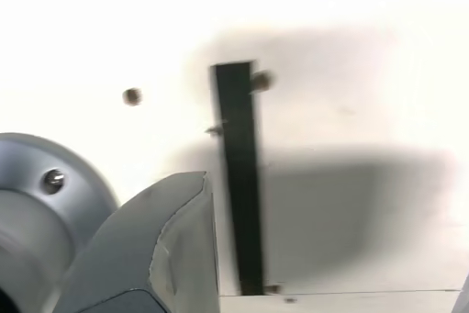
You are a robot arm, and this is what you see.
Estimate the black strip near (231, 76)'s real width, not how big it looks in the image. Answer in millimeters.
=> 16
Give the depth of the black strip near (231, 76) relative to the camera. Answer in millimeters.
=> 168
